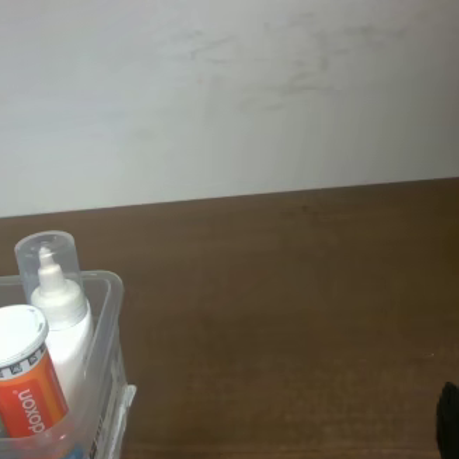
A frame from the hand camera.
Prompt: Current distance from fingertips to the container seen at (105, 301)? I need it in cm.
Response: About 18.0 centimetres.

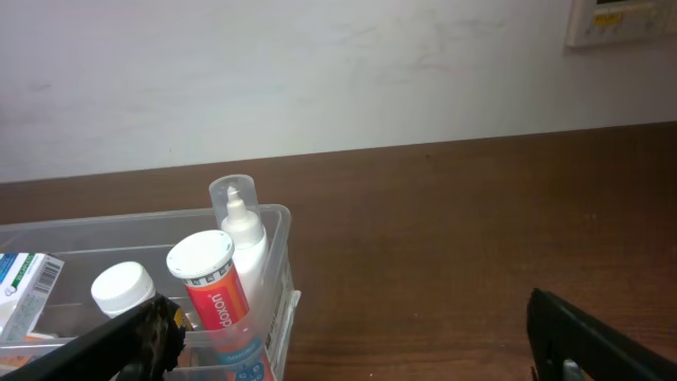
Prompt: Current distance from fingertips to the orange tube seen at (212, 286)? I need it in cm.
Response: About 11.1 centimetres.

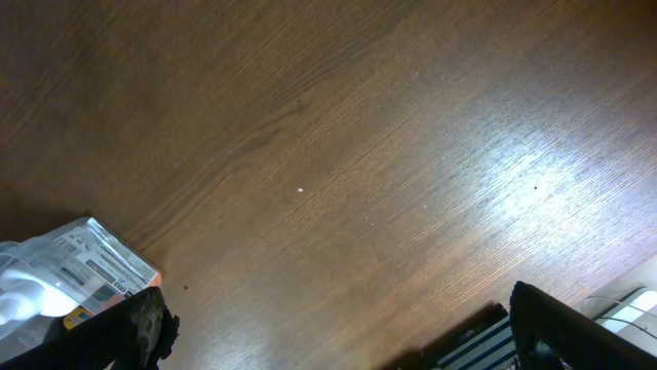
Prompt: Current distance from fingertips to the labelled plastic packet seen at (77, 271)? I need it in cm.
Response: About 30.4 centimetres.

